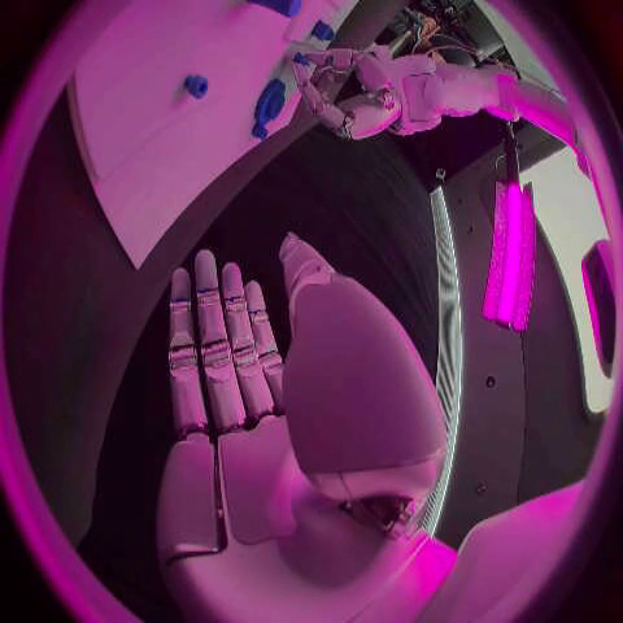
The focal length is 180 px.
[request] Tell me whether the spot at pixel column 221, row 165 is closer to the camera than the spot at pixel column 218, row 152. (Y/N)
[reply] N
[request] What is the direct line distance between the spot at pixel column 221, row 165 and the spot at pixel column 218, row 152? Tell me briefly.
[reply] approx 29 millimetres
